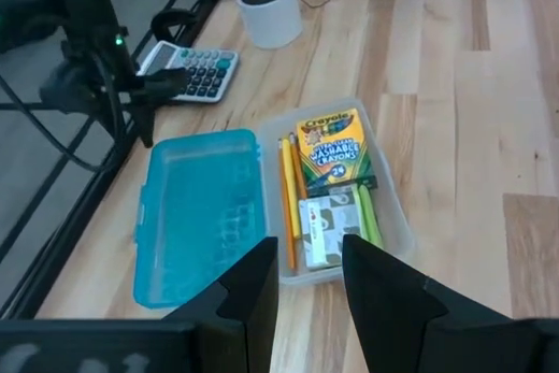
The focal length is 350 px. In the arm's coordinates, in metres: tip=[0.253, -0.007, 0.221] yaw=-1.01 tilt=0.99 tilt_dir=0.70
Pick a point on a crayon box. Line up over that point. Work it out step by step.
Crayon box: pixel (333, 154)
Where the gripper would land: (348, 372)
Gap right in the picture: about 0.011 m, ignoring height (the point only appears left of the landing spot because of the viewpoint)
Gap up in the picture: about 0.207 m
Picture right, in the arm's axes = (cos(yaw), sin(yaw)) = (cos(-1.01), sin(-1.01)) = (0.532, -0.847)
Picture up, in the arm's axes = (-sin(yaw), cos(yaw)) = (0.847, 0.532)
Move = gap right * picture right + gap up * picture up = 0.011 * (0.532, -0.847) + 0.207 * (0.847, 0.532) = (0.181, 0.101) m
Goal = tip + move = (0.253, -0.007) + (0.181, 0.101) = (0.434, 0.094) m
Length of the move = sqrt(0.181^2 + 0.101^2) = 0.207 m
Lined up before moving (within 0.02 m)? 0.207 >= 0.02, so no
